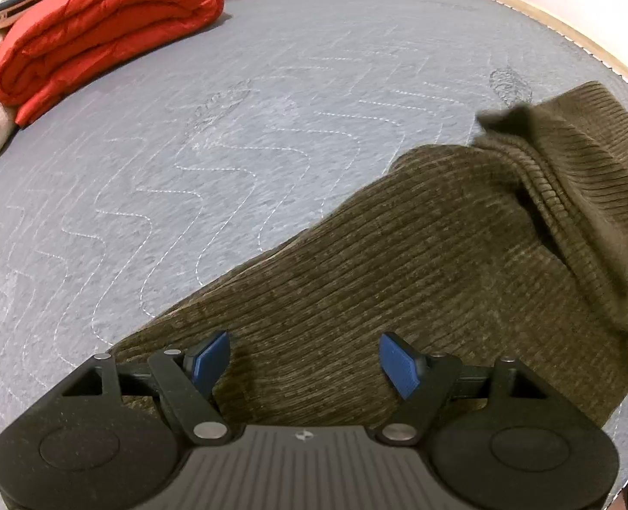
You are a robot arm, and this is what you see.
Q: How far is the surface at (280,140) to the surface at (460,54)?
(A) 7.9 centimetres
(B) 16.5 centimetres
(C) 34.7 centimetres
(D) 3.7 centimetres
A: (C) 34.7 centimetres
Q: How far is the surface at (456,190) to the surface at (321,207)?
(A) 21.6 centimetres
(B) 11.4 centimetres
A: (B) 11.4 centimetres
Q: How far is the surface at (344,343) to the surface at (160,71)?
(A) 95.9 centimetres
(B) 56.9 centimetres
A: (B) 56.9 centimetres
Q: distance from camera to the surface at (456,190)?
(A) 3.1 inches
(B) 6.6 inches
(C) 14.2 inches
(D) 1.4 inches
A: (B) 6.6 inches
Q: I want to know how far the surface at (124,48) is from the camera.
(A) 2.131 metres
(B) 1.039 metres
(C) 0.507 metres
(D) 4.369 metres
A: (C) 0.507 metres
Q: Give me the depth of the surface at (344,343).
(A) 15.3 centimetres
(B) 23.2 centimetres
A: (A) 15.3 centimetres
